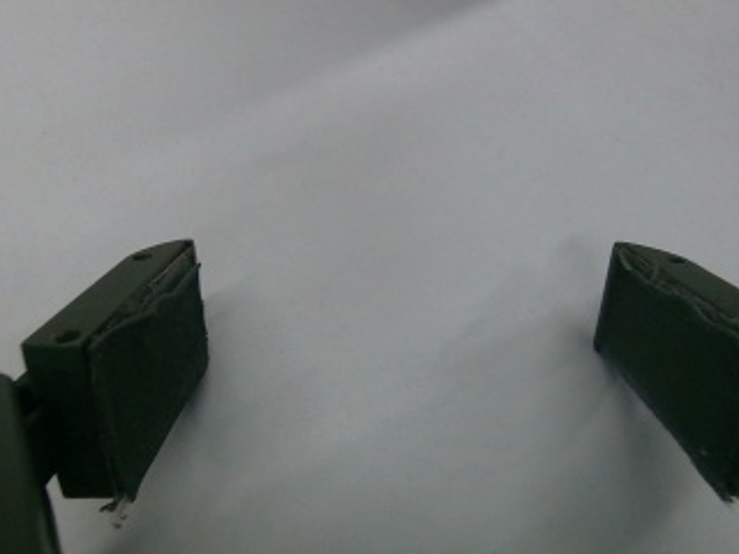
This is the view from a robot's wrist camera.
Of the pair the surface at x=352, y=162 and the surface at x=296, y=24, the one farther out is the surface at x=296, y=24.
The camera is separated from the surface at x=599, y=407 by 0.096 meters.
Relative to the camera, the surface at x=310, y=31 sits at a depth of 0.140 meters.
The camera sees the surface at x=368, y=319 at a depth of 0.104 meters.
